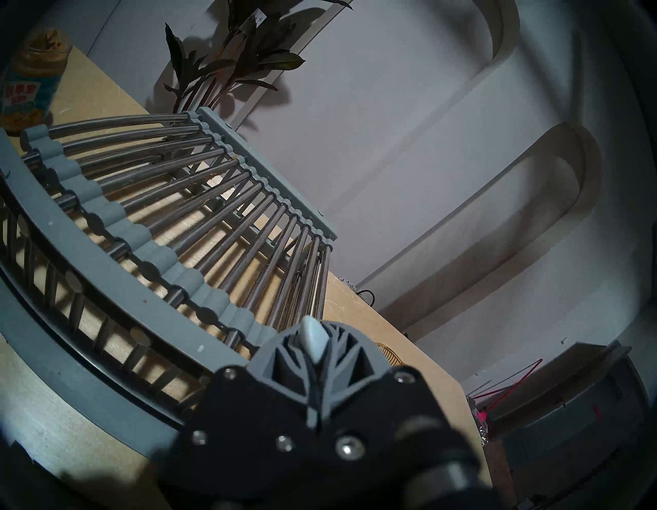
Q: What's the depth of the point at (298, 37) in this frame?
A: 1.10 metres
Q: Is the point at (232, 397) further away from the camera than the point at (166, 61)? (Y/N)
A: N
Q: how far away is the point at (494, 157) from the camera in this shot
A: 1.33 metres
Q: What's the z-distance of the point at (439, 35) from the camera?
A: 1.19 metres
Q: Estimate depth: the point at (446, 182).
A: 1.43 metres
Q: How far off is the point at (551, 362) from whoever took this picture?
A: 2.51 metres
